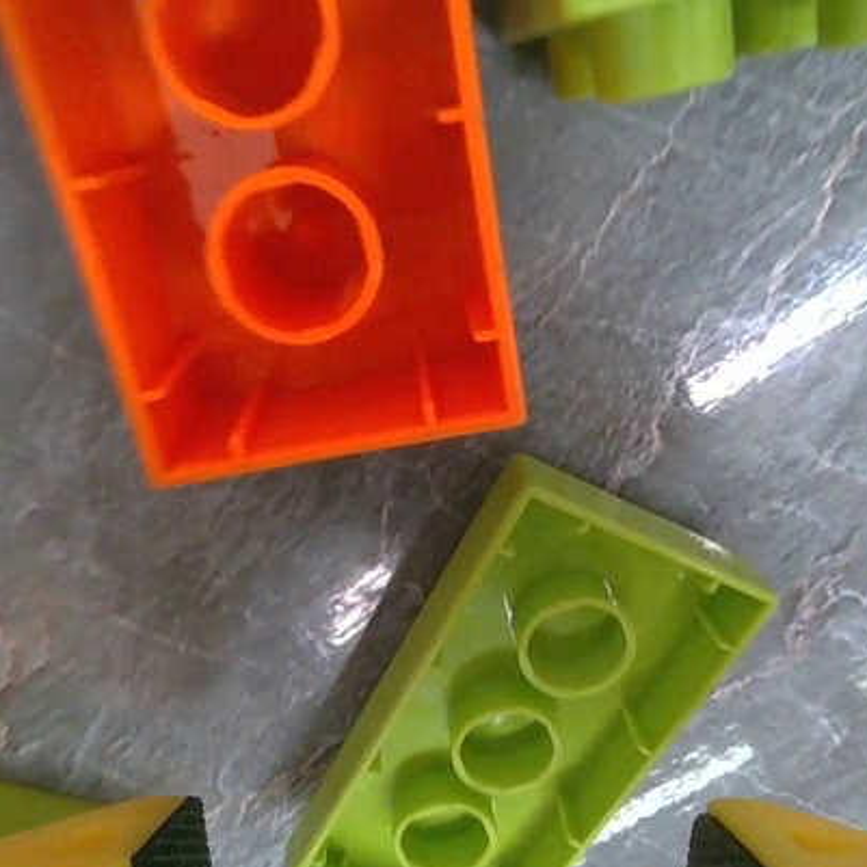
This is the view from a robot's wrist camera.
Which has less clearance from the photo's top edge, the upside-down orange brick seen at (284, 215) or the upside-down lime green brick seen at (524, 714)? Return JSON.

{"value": "the upside-down orange brick"}

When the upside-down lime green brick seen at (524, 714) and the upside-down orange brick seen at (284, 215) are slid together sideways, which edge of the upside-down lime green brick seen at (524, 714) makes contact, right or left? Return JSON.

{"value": "left"}

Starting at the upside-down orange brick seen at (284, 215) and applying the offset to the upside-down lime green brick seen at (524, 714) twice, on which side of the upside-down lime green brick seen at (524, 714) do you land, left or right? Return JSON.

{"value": "right"}

